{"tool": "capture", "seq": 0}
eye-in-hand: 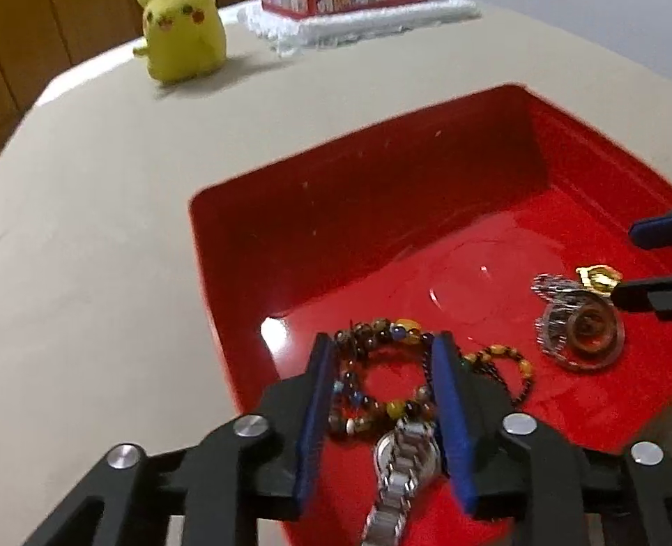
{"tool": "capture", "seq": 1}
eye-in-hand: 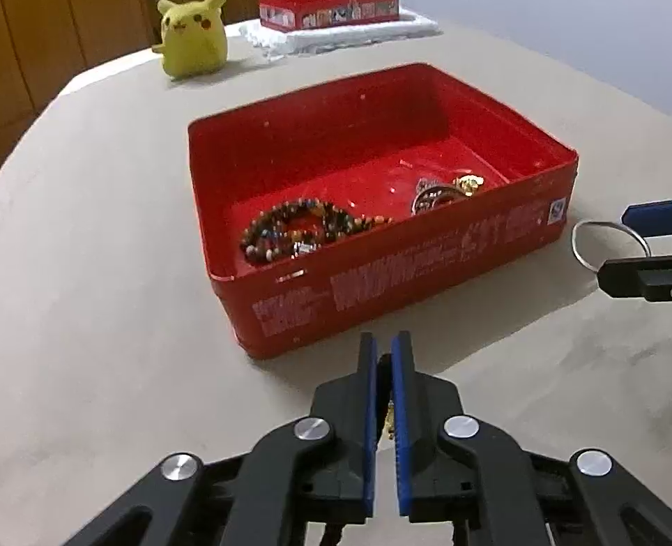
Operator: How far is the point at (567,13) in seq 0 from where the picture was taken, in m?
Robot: 1.012m.
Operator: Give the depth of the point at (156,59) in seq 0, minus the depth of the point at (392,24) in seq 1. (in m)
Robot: -0.197m.
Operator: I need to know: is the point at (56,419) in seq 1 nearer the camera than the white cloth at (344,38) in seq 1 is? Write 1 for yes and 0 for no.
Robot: 1
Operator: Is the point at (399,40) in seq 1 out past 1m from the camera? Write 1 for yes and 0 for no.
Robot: 0
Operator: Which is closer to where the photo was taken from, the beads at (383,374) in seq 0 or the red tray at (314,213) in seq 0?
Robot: The beads.
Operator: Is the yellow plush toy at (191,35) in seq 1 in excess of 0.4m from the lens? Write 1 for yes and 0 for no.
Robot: 1
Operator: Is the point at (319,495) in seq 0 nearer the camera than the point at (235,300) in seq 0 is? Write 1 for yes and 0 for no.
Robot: 1
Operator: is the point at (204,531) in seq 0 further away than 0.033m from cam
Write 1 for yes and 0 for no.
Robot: 1
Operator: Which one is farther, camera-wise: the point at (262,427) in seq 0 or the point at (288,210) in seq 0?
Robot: The point at (288,210) in seq 0.
